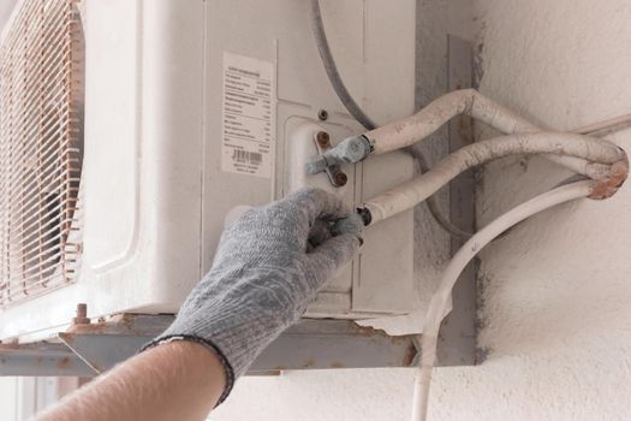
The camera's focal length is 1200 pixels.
1. Ranking the gray knitted work glove and the insulated white pipe at (482, 156) by distance from the camera, which comes out farther?
the insulated white pipe
2. is the white label sticker thinner than 3 cm across
no
3. need width of the gray knitted work glove
9.5 cm
4. Distance of the gray knitted work glove at (265, 278) relative to the white label sticker at (248, 116)?
19.3 cm
5. Work out how long the white label sticker is.
11.2 cm
6. What's the z-distance of the white label sticker from the camera?
114.4 cm
